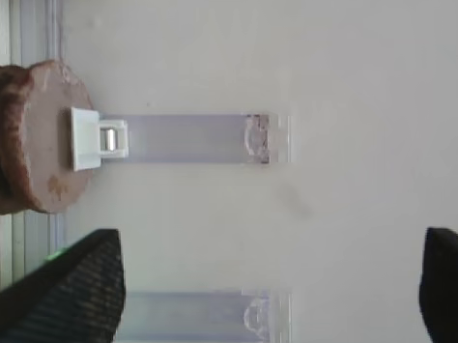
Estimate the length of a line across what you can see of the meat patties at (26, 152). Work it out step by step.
Actual span ≈ 7.8 cm
Edges: (25, 68), (27, 209)
Span in pixels = √((27 − 25)² + (209 − 68)²) = 141 px
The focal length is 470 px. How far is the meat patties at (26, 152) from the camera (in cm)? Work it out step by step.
Depth = focal length × actual span / span in pixels = 470 × 7.8 / 141 = 26.0 cm
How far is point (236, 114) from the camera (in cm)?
33.3
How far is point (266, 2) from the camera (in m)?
0.328
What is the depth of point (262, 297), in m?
0.338
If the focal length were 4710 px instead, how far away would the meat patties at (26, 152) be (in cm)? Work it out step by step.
Depth = focal length × actual span / span in pixels = 4710 × 7.8 / 141 = 260.6 cm
